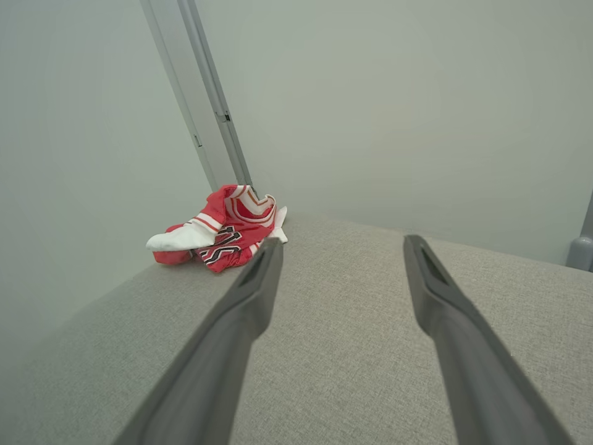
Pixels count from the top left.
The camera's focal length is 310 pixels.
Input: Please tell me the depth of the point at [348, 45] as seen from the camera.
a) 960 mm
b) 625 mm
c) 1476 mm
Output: b
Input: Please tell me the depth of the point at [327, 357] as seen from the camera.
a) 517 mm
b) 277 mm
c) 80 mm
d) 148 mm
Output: b
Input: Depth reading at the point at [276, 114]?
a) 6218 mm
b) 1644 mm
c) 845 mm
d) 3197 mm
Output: c
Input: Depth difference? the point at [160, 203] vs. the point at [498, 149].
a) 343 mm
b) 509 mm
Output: a
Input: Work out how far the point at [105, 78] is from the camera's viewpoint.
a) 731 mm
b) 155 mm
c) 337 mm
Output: a
